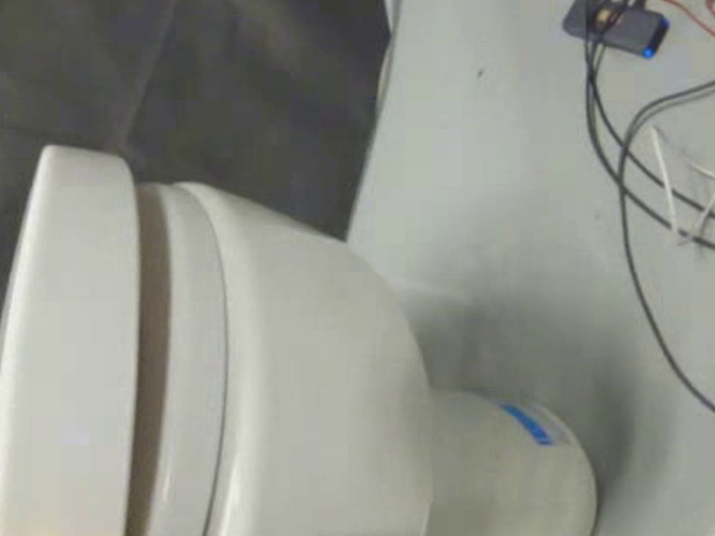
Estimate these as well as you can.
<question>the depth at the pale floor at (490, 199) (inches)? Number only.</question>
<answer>24.8</answer>
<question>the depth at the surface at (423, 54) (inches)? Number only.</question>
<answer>31.2</answer>
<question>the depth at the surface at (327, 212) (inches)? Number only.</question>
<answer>34.4</answer>
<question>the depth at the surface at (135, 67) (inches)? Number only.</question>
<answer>27.4</answer>
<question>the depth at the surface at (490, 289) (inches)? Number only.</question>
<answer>23.4</answer>
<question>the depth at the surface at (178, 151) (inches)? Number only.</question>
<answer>29.1</answer>
